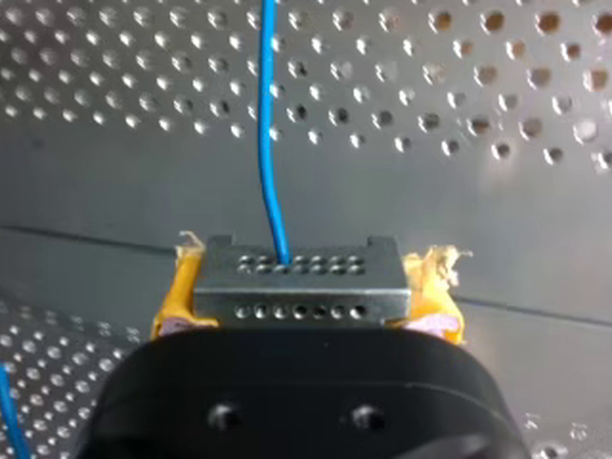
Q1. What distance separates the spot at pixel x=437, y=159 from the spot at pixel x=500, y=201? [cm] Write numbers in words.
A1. Three centimetres

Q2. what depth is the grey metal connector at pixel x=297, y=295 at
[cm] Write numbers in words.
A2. Eleven centimetres

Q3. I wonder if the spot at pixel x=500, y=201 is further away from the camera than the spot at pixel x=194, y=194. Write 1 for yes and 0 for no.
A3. 0

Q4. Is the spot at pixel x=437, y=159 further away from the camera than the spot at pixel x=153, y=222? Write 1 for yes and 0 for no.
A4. 0

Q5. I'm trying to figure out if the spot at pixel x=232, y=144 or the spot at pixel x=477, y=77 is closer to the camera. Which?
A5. The spot at pixel x=477, y=77

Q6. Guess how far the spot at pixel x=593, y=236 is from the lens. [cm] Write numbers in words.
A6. Twenty-four centimetres

